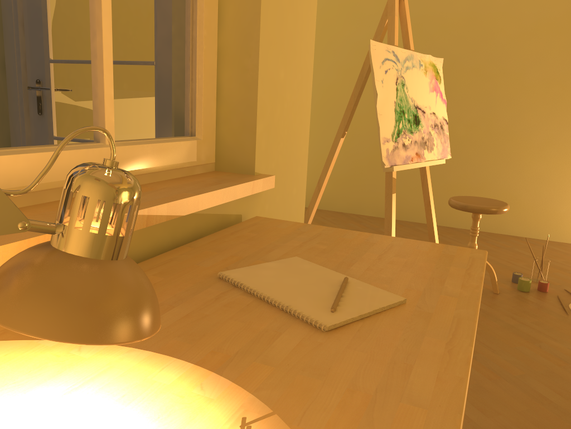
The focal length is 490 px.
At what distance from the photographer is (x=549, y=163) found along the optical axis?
4.29m

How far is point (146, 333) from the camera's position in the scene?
38 centimetres

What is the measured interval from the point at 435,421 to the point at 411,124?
2.77m

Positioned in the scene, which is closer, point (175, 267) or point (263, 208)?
point (175, 267)

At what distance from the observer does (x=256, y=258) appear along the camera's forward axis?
1116 mm

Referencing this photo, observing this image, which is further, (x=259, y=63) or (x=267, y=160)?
(x=267, y=160)

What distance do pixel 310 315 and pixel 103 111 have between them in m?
0.69

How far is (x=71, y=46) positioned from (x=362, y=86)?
2582mm

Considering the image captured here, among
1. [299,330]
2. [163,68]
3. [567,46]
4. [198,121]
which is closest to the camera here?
[299,330]

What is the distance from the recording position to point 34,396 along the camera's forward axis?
0.57m

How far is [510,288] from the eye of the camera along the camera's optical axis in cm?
313

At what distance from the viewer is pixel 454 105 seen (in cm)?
451

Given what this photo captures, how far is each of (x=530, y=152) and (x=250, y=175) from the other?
11.8 ft

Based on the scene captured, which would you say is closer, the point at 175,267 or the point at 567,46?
the point at 175,267

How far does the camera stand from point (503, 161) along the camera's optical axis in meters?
4.43

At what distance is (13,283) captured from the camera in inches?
13.7

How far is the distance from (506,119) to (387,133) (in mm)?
2032

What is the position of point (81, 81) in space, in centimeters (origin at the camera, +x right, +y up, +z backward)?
(-44, 29, -108)

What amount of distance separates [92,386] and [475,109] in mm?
4461

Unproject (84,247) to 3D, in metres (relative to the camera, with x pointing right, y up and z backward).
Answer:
(-0.15, -0.02, -0.37)

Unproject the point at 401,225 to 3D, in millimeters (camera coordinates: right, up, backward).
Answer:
(1091, -108, -4662)

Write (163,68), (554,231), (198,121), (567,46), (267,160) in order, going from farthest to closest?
1. (554,231)
2. (567,46)
3. (267,160)
4. (198,121)
5. (163,68)

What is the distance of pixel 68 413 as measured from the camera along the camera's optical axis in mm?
544
